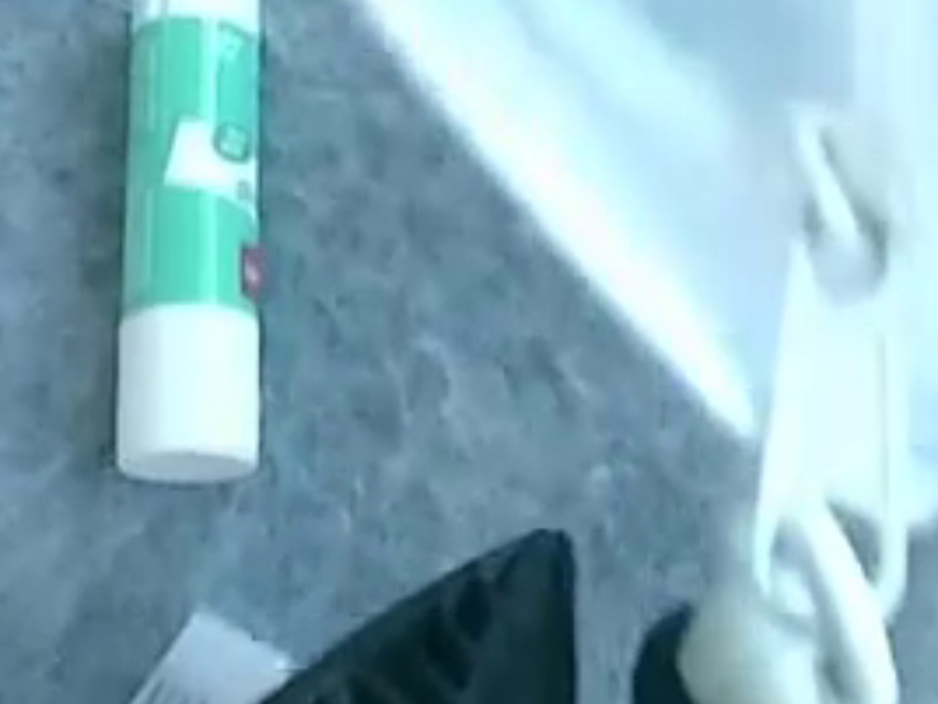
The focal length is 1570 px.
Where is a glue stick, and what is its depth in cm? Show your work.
Position in the image: (190, 348)
Opposite edges: (128, 212), (257, 215)
Apparent size = sqrt((257 - 128)^2 + (215 - 212)^2) = 129 px
Real size ≈ 1.9 cm
Depth = focal length * real size / apparent size = 1570 * 1.9 / 129 = 23.1 cm
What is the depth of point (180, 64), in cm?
24.4
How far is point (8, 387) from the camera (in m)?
0.239
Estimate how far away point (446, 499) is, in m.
0.243
